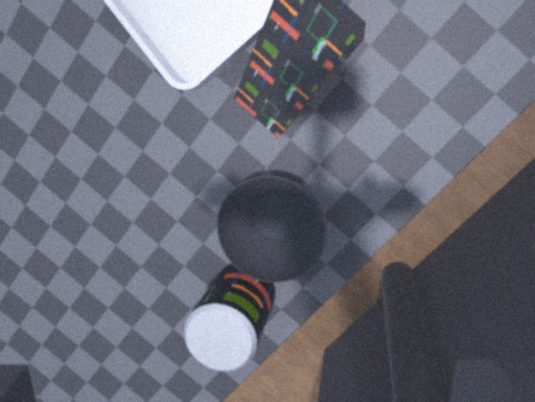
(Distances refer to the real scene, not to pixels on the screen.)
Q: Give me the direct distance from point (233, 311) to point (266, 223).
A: 11.8 centimeters
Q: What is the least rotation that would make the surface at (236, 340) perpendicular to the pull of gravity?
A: 0 deg
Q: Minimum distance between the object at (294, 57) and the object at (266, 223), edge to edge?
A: 4.5 centimeters
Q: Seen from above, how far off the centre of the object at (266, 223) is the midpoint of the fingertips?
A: 9.4 centimeters
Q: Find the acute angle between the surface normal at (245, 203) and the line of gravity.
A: 47 deg
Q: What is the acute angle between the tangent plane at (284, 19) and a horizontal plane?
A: 51 deg
